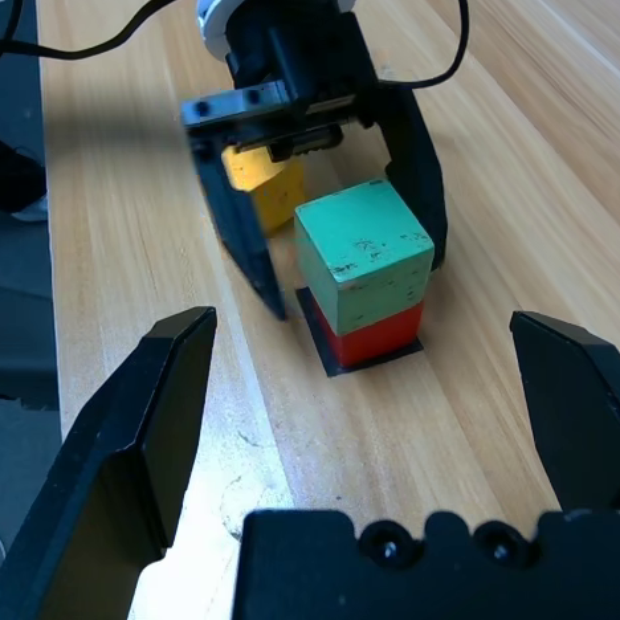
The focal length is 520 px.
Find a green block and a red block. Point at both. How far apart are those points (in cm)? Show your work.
Green block: at (368, 251), depth: about 20.1 cm
Red block: at (379, 339), depth: about 24.1 cm
Gap across the image: about 3.8 cm
Depth gap = 24.1 - 20.1 = 4.0 cm
Straight-line distance = sqrt(gap across the image^2 + depth gap^2) = sqrt(3.8^2 + 4.0^2) = 5.5 cm
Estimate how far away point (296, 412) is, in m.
0.24
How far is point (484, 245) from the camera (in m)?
0.28
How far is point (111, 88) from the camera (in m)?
0.38
